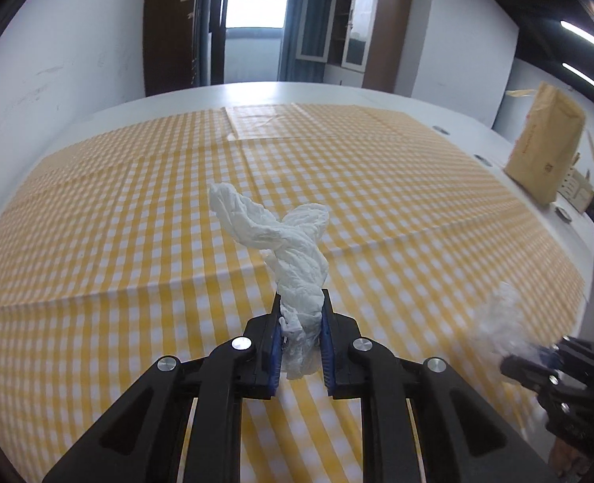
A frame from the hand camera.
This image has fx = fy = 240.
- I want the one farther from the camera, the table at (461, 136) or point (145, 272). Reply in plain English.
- The farther one is the table at (461, 136).
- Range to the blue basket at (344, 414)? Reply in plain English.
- I can't find the blue basket in this picture.
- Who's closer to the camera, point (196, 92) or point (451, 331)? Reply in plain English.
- Looks like point (451, 331).
